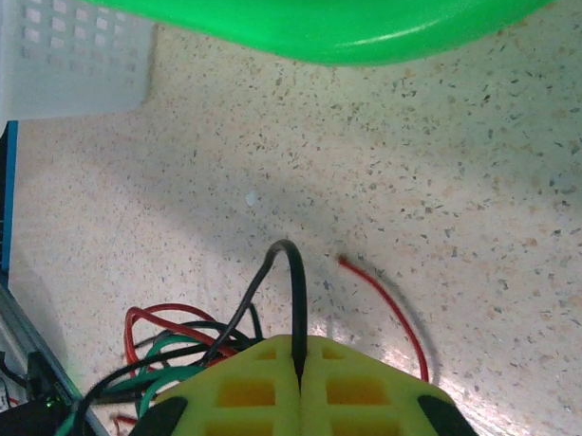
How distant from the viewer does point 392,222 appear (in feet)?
0.568

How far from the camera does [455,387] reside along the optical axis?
0.516 feet

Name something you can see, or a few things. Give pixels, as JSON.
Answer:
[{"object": "black strand", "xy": [294, 281]}]

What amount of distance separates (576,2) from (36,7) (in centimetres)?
25.1

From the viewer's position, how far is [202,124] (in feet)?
0.845

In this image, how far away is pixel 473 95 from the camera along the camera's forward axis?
0.489 ft

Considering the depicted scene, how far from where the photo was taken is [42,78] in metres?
0.216

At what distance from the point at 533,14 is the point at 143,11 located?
0.140 meters

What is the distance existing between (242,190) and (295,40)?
15.6 centimetres

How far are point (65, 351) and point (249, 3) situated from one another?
18.52 inches

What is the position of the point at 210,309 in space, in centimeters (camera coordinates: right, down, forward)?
(-5.6, 6.4, 26.0)

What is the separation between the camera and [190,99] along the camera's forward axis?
0.872ft

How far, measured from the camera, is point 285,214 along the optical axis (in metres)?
0.214

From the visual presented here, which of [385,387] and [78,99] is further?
[78,99]

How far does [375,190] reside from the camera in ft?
0.583

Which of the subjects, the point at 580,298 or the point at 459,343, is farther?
the point at 459,343

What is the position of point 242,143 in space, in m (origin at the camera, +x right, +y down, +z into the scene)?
(-0.030, -0.047, 0.234)

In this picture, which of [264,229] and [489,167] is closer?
[489,167]
